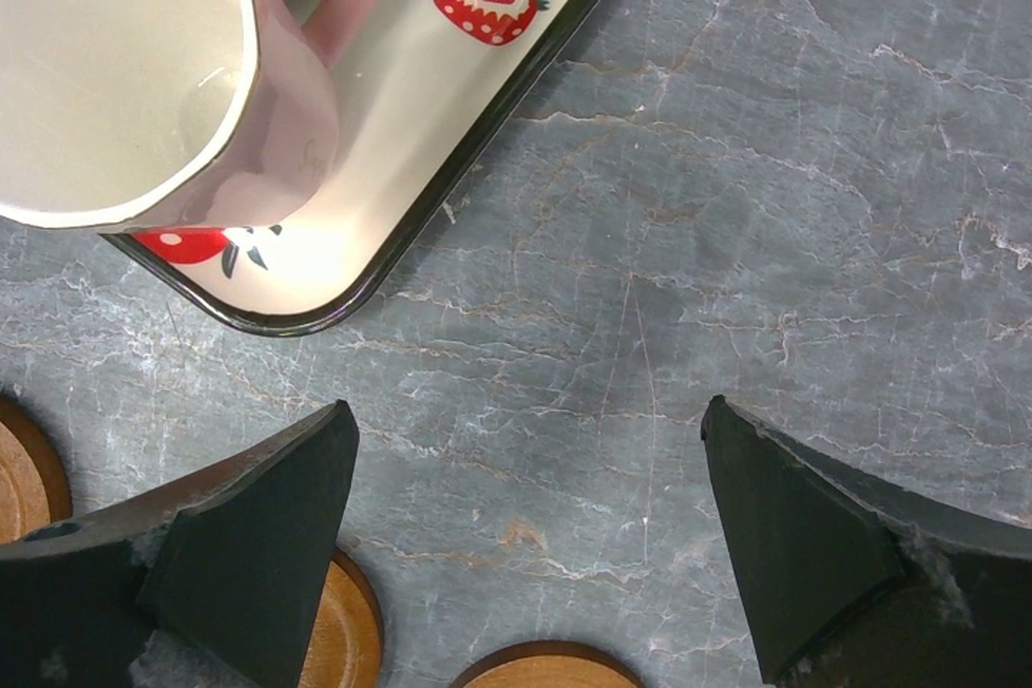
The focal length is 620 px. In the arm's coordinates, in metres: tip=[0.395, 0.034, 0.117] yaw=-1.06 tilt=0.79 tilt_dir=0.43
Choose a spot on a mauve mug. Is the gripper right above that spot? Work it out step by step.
Mauve mug: at (131, 115)
Spot straight below the gripper: (511, 361)
Gap right in the picture ≈ -0.121 m
Gap up in the picture ≈ 0.085 m
Picture right, in the arm's axes = (cos(yaw), sin(yaw)) = (cos(-1.06), sin(-1.06)) = (0.489, -0.872)
Picture up, in the arm's axes = (-sin(yaw), cos(yaw)) = (0.872, 0.489)
Move = gap right * picture right + gap up * picture up = -0.121 * (0.489, -0.872) + 0.085 * (0.872, 0.489) = (0.015, 0.147) m
New position = tip + move = (0.395, 0.034) + (0.015, 0.147) = (0.410, 0.181) m
Distance to move = sqrt(0.015^2 + 0.147^2) = 0.148 m
Lined up (within 0.02 m)? 0.148 >= 0.02, so no
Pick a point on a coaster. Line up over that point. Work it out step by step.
Coaster: at (0, 493)
Spot straight below the gripper: (511, 361)
Gap right in the picture ≈ -0.201 m
Gap up in the picture ≈ -0.049 m
Picture right, in the arm's axes = (cos(yaw), sin(yaw)) = (cos(-1.06), sin(-1.06)) = (0.489, -0.872)
Picture up, in the arm's axes = (-sin(yaw), cos(yaw)) = (0.872, 0.489)
Move = gap right * picture right + gap up * picture up = -0.201 * (0.489, -0.872) + (-0.049) * (0.872, 0.489) = (-0.141, 0.151) m
New position = tip + move = (0.395, 0.034) + (-0.141, 0.151) = (0.254, 0.185) m
Distance to move = sqrt((-0.141)^2 + 0.151^2) = 0.207 m
Lined up to begin with (within 0.02 m)? 0.207 >= 0.02, so no
